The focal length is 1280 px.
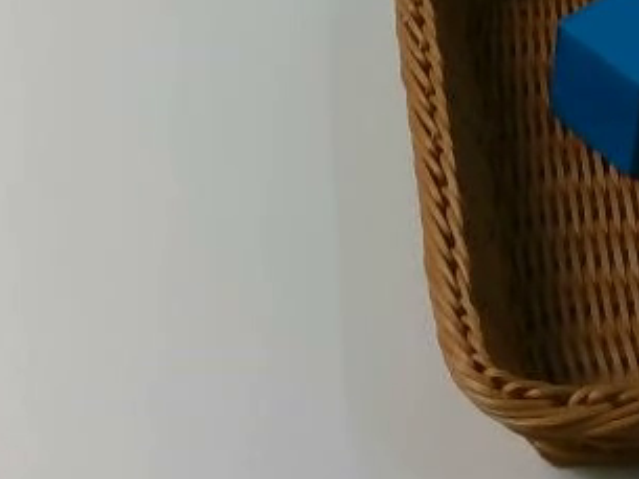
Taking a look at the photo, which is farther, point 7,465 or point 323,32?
point 323,32

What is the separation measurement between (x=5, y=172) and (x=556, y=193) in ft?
0.750

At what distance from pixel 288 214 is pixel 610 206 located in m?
0.131

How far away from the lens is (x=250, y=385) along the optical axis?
18.65 inches

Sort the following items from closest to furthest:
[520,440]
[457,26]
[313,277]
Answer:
[520,440] < [313,277] < [457,26]

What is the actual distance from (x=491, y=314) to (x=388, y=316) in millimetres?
65

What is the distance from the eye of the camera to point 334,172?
1.766 ft

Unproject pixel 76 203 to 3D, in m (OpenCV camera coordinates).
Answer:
(-0.098, -0.015, 0.538)

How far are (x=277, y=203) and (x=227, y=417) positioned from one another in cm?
10.2

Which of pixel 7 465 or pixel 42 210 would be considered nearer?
pixel 7 465

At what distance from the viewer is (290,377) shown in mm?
474

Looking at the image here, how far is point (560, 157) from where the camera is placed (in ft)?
1.711

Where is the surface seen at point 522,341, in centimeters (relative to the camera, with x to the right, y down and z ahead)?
(7.4, 3.7, 46.2)

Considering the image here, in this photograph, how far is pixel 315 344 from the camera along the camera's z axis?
48.3 centimetres

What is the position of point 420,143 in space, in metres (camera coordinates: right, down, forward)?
(0.036, -0.035, 0.458)

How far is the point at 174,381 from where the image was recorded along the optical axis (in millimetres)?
478

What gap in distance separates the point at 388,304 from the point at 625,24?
14.3 cm

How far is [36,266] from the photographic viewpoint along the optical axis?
1.699ft

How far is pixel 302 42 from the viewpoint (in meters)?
0.593

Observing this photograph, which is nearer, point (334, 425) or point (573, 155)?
point (334, 425)

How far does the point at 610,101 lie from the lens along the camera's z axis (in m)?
0.490

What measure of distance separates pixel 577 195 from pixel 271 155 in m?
0.131

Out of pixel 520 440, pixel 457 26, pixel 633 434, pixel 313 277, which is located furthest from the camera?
pixel 457 26
